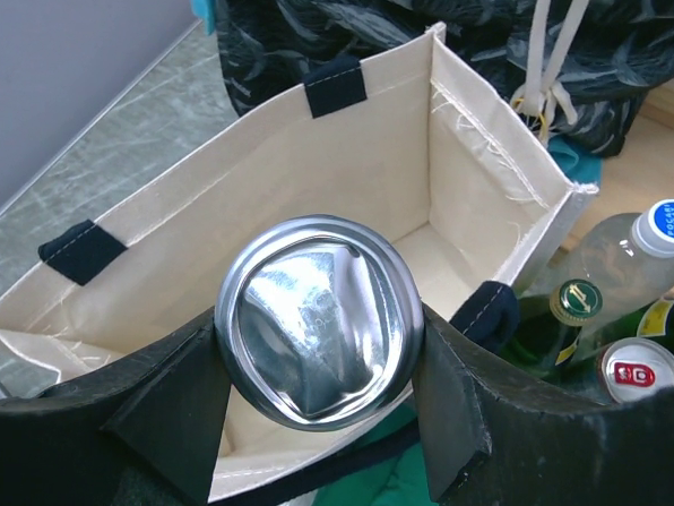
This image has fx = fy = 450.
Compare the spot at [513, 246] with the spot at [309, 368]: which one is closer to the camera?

spot at [309, 368]

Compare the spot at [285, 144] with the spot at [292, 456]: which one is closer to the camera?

spot at [292, 456]

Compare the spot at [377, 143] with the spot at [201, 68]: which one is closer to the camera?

spot at [377, 143]

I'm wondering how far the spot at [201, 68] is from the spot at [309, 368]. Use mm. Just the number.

650

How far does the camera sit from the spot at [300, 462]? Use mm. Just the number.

205

